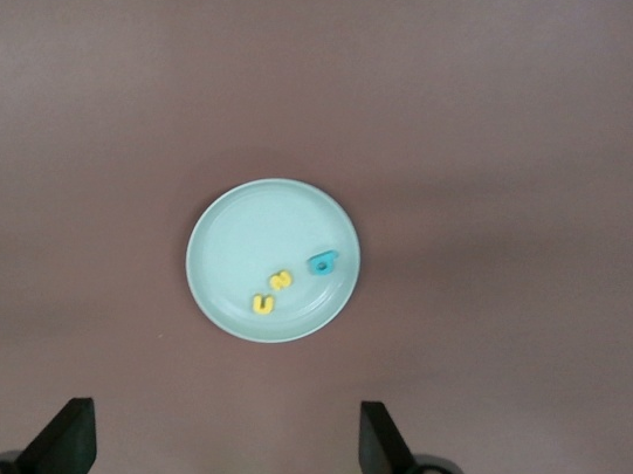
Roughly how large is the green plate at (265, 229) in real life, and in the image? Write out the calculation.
Actual size ~ 19.8 cm
Opposite edges: (186, 260), (359, 260)
Size in pixels = 359 - 186 = 173 px
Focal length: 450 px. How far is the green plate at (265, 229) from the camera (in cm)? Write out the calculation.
Depth = focal length * actual size / size in pixels = 450 * 19.8 / 173 = 51.5 cm
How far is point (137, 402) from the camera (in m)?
0.595
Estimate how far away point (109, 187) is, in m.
0.508
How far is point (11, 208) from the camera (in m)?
0.512
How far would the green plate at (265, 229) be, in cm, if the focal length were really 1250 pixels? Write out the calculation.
Depth = focal length * actual size / size in pixels = 1250 * 19.8 / 173 = 143.1 cm
